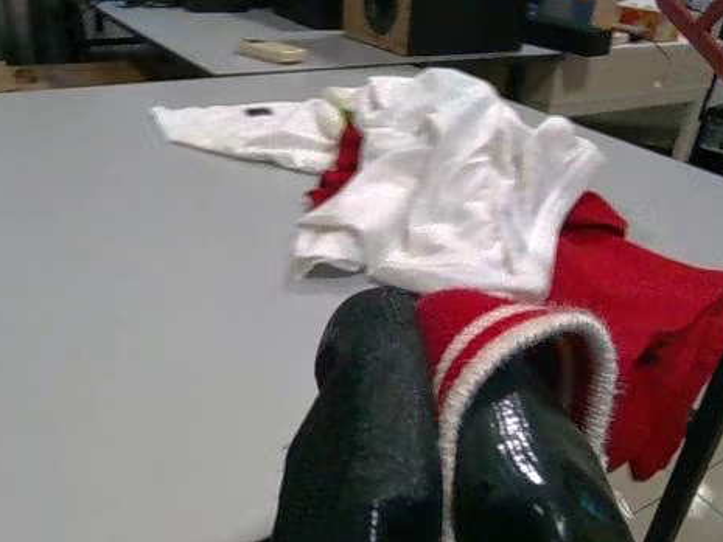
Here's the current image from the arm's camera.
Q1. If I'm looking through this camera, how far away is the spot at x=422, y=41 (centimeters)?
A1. 104.0 cm

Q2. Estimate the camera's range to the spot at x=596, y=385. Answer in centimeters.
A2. 7.2 cm

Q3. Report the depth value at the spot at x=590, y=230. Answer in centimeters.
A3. 45.5 cm

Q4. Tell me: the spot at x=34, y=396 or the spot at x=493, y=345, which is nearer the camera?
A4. the spot at x=493, y=345

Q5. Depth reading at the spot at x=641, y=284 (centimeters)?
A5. 39.1 cm

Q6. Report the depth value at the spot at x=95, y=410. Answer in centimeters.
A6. 28.4 cm

